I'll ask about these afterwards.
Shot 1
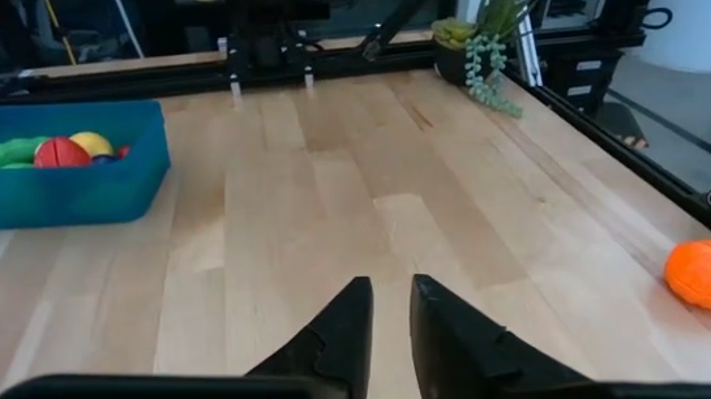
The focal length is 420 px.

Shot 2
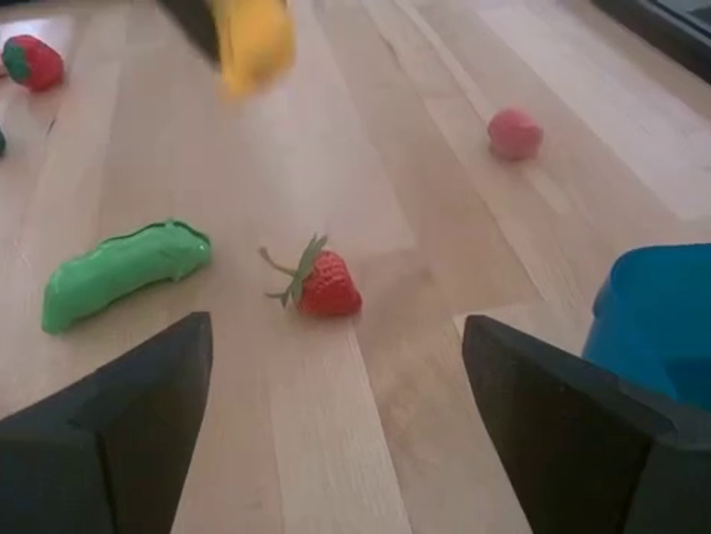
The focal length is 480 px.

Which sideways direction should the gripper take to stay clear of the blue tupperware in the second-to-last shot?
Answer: right
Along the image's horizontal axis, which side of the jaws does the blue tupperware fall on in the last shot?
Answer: right
